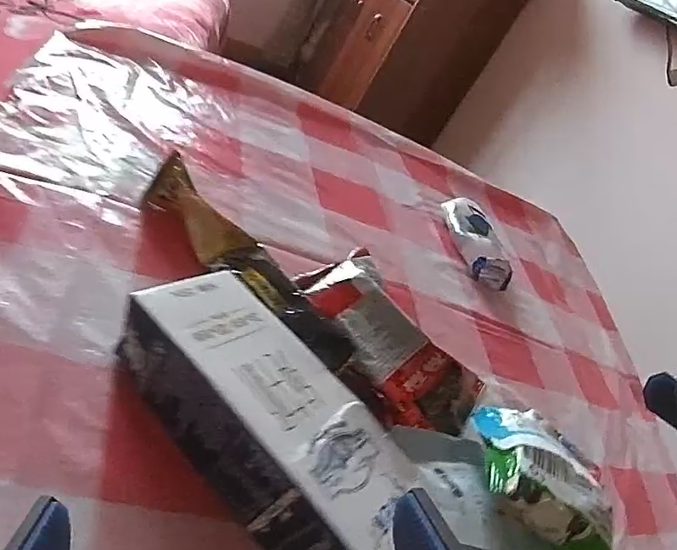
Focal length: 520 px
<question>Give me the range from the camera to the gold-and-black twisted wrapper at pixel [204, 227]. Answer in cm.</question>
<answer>25.6 cm.</answer>
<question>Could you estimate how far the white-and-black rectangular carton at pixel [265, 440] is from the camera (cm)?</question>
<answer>15.4 cm.</answer>
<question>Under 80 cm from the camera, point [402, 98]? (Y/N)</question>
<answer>N.</answer>
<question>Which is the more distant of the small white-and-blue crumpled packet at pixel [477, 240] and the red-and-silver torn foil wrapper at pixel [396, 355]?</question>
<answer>The small white-and-blue crumpled packet.</answer>
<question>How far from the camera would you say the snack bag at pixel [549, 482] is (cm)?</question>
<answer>19.6 cm.</answer>
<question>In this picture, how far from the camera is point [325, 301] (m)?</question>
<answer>0.247 m.</answer>
